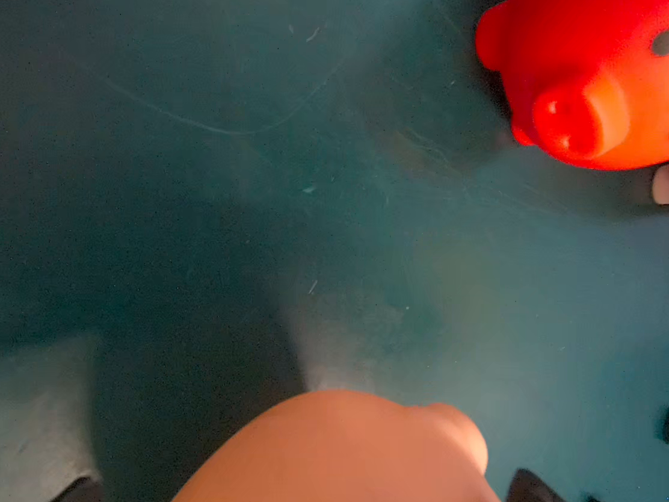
Q: In end-effector terms, how much left/right and up/down until the tool tip points at the red piggy bank? Answer in a sentence.
A: In the plane normal to the approach direction, the tool must move to align with the red piggy bank by 11.7 centimetres right and 8.1 centimetres up.
Q: Robot, how far forward along the gripper's pointing direction is the red piggy bank from your fingertips? Answer in a sentence.
A: The forward offset of the red piggy bank from the gripper's fingertips along the gripper's pointing direction is 9.0 centimetres.
